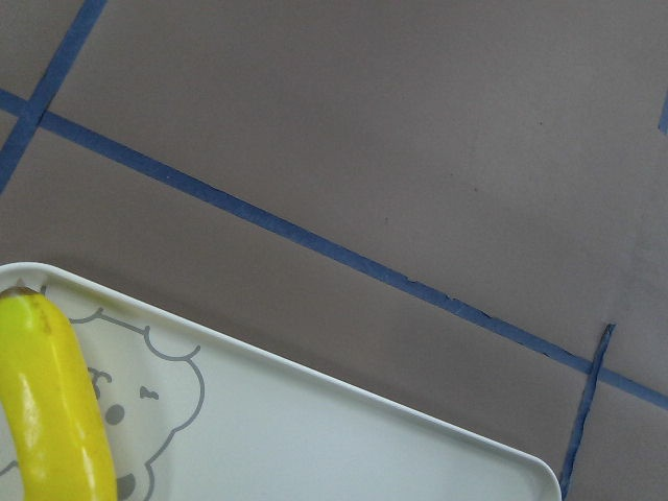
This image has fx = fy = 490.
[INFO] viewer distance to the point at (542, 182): 35.3 cm
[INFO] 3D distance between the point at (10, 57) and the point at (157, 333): 16.3 cm
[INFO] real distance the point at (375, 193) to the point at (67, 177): 17.6 cm
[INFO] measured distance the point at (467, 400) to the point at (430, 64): 22.8 cm
